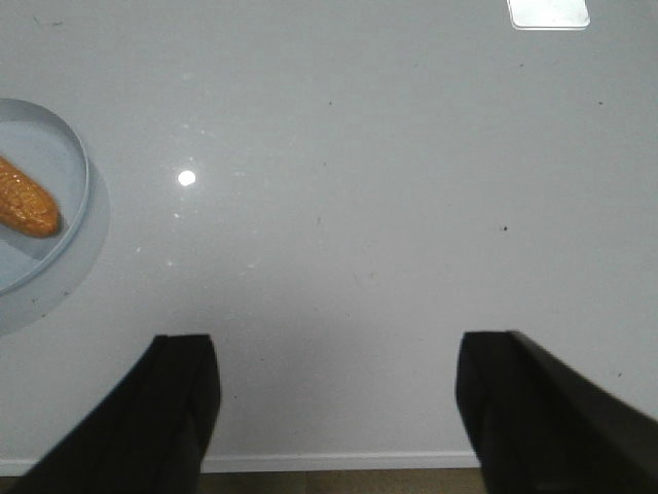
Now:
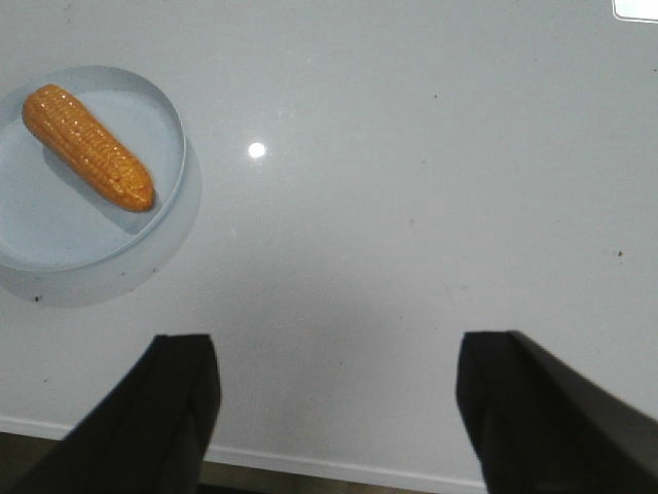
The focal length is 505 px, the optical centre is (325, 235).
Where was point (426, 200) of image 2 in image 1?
[328, 198]
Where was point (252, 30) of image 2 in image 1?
[149, 53]
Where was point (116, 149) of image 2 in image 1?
[16, 177]
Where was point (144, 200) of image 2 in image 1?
[49, 224]
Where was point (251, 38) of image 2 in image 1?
[149, 61]
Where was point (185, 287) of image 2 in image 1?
[99, 306]
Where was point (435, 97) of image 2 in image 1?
[329, 104]
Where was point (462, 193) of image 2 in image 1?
[361, 189]
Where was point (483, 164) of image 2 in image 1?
[378, 161]
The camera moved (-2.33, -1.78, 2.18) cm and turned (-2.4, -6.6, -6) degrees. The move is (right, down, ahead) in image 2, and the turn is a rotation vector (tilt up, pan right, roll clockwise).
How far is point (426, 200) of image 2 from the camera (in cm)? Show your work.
Same point in image 1: (328, 198)
Lens distortion: small
Corrected for the turn = (328, 198) rotated by (2.4, 6.6, 6) degrees = (392, 180)
Parallax in x = 392 - 426 = -34 px
Pixels from centre = 392 - 325 = 67 px
Depth = (focal length · move right - pixels from centre · move ahead) / parallax = (505 · (-2.33) - 67 · 2.18) / (-34) = (-1176.65 - 146.06) / (-34) = -1322.71 / (-34) = 38.9 cm
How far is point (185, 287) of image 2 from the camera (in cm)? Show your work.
Same point in image 1: (99, 306)
Lens distortion: small
Corrected for the turn = (99, 306) rotated by (2.4, 6.6, 6) degrees = (162, 262)
Parallax in y = 262 - 287 = -25 px
Pixels from centre = 262 - 235 = 27 px
Depth = (focal length · move down - pixels from centre · move ahead) / parallax = (505 · (-1.78) - 27 · 2.18) / (-25) = (-898.9 - 58.86) / (-25) = -957.76 / (-25) = 38.3 cm
